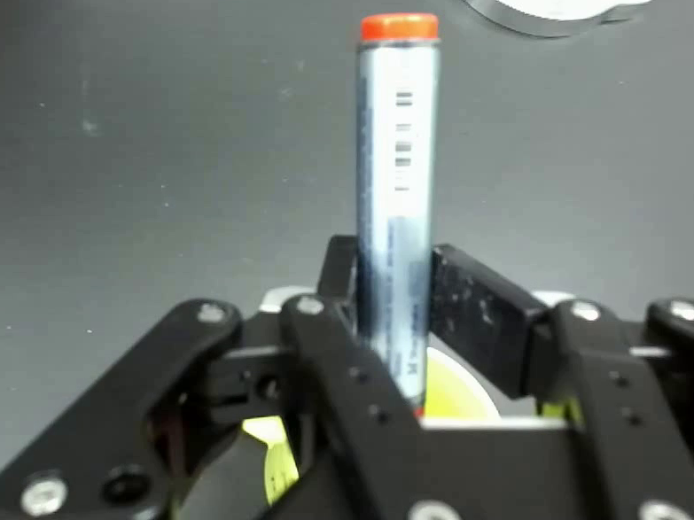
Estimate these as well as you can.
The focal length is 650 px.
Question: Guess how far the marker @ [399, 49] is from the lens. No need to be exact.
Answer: about 14 cm

